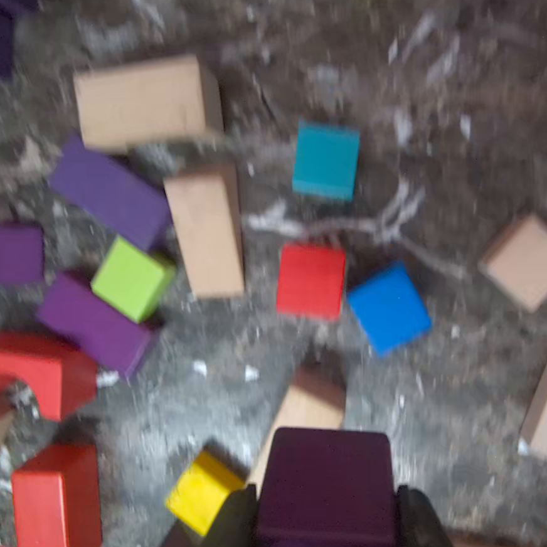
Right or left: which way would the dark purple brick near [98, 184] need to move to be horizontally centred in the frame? right
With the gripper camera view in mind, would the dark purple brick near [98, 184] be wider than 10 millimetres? yes
